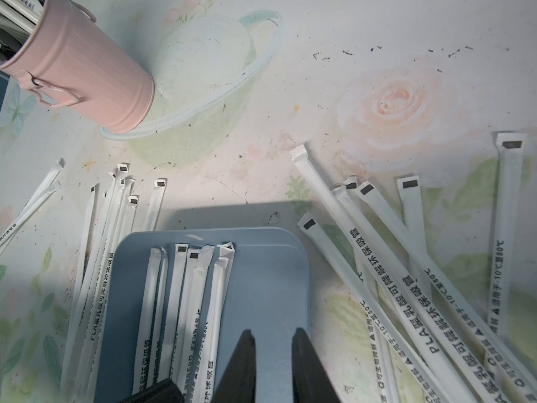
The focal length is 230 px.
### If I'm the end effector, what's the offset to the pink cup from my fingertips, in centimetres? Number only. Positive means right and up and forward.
[-19.5, +10.8, +19.4]

